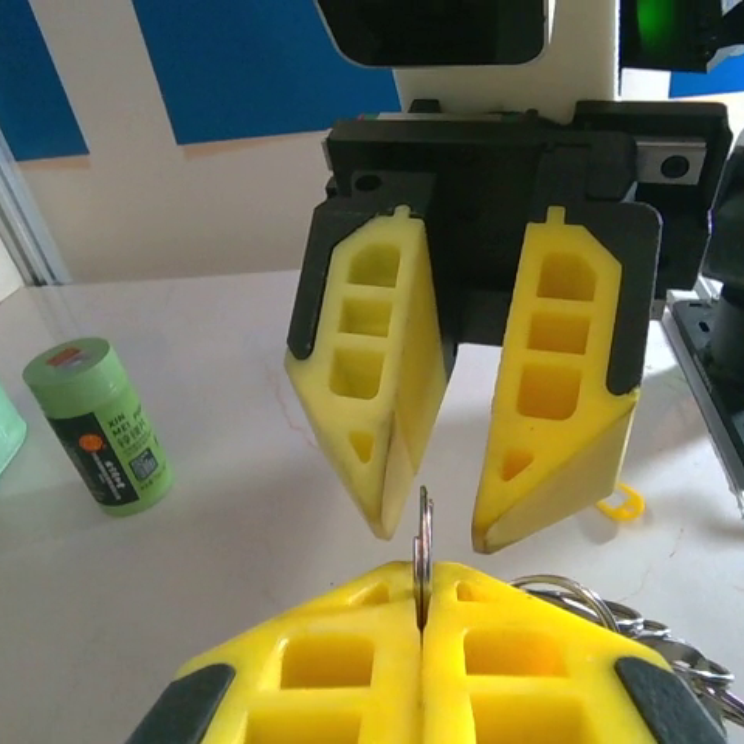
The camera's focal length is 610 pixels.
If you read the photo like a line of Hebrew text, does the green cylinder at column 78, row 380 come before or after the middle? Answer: After
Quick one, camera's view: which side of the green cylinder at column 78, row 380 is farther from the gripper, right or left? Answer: Left
